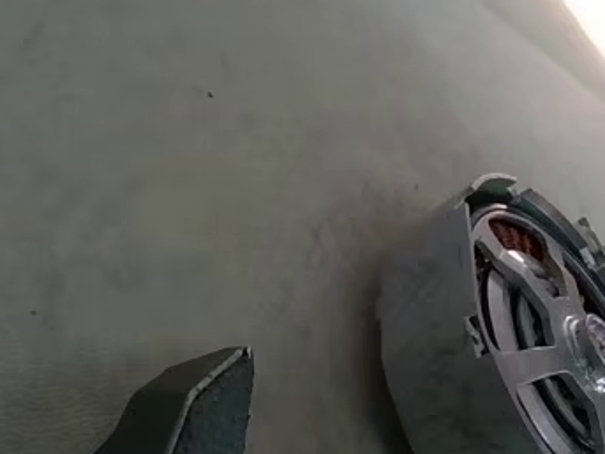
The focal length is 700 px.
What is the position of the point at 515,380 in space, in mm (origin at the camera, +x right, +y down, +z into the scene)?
(40, 29, 126)

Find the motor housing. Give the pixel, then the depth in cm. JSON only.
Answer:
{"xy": [425, 394], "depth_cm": 13.0}

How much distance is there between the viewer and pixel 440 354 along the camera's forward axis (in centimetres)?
13.1

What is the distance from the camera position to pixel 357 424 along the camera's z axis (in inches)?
5.10

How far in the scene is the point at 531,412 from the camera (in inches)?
4.93

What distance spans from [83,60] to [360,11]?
0.432 ft

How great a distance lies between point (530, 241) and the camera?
18.6 centimetres

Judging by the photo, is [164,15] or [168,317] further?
[164,15]

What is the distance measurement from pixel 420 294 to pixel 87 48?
0.257 feet

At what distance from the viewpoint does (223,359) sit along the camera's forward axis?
0.316ft

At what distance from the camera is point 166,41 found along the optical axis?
156 millimetres

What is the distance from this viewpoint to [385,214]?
18.2 centimetres

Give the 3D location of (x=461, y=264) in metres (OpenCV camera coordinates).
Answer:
(0.031, 0.007, 0.138)

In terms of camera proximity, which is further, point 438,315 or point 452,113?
point 452,113

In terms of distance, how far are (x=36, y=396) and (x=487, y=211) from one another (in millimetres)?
116

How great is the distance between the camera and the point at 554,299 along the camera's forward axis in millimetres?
162

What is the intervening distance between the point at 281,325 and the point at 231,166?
0.04 m

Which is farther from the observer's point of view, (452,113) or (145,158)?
(452,113)
